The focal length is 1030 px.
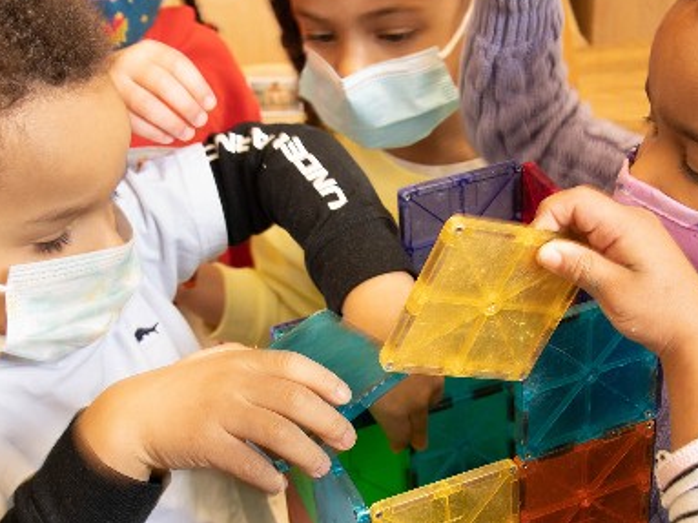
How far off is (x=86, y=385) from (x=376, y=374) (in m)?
0.36

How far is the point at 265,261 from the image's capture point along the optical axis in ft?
4.55

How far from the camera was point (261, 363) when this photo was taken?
0.66 m

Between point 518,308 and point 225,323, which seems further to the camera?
point 225,323

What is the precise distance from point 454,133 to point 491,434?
1.69 ft

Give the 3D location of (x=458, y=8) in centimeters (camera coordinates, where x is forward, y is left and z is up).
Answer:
(125, -13, 31)

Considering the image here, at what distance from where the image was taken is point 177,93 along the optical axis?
1057mm

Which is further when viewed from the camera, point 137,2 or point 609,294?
point 137,2

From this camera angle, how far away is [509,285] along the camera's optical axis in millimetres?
629

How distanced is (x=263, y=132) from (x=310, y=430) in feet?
1.46

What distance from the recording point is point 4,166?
2.49ft

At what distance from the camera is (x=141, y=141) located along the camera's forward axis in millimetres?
1280

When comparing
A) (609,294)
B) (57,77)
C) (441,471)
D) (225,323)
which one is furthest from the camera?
(225,323)

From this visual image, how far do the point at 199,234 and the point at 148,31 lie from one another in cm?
60

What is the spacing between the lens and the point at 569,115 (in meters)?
1.10

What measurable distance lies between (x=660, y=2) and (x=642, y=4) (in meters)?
0.36

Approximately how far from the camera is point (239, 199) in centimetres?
102

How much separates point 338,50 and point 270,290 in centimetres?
33

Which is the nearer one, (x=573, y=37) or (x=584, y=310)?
(x=584, y=310)

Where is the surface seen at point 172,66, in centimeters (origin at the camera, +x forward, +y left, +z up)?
(107, 18, 20)

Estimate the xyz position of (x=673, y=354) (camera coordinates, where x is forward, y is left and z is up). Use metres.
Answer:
(0.64, -0.21, -0.06)

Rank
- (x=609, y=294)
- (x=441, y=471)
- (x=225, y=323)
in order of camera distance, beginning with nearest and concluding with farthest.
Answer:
(x=609, y=294), (x=441, y=471), (x=225, y=323)

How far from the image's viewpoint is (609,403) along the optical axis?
711 mm
